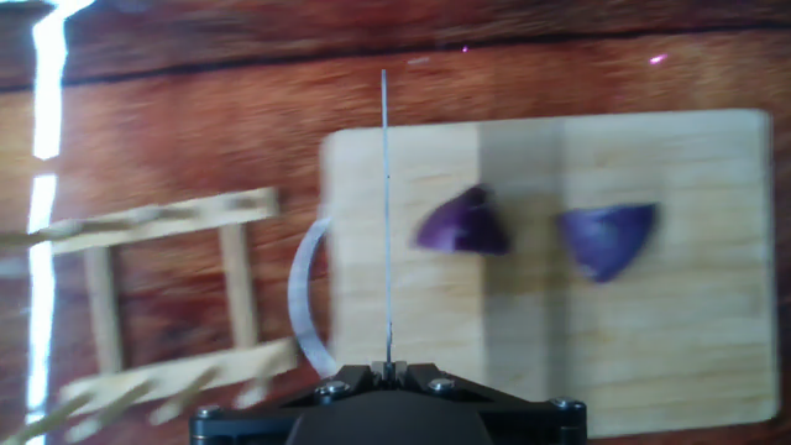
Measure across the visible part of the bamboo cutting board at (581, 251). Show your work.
True size ≈ 21.4 cm
Edge pixels: (577, 117), (587, 403)
Apparent size = sqrt((587 - 577)^2 + (403 - 117)^2) = 286 px
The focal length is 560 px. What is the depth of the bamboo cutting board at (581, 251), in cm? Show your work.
Depth = focal length * true size / apparent size = 560 * 21.4 / 286 = 41.9 cm
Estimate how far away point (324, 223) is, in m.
0.420
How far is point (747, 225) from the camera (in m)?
0.429
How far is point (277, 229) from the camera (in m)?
0.421
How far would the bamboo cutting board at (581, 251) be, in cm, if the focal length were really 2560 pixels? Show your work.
Depth = focal length * true size / apparent size = 2560 * 21.4 / 286 = 191.6 cm
